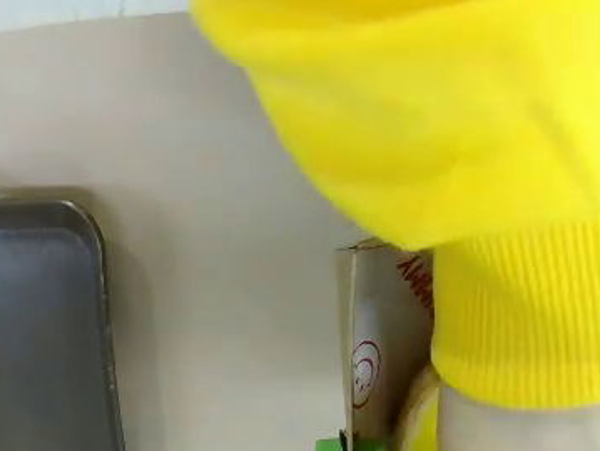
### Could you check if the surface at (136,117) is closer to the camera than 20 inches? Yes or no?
yes

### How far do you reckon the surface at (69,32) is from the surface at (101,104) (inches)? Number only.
2.0

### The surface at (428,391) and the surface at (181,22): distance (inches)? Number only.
10.2

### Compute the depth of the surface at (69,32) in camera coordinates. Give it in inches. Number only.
13.2

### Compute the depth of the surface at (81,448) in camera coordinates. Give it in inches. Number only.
14.4

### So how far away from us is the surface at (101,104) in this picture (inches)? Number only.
13.4

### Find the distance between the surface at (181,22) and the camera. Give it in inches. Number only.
13.0

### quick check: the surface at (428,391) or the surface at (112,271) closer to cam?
surface at (428,391)

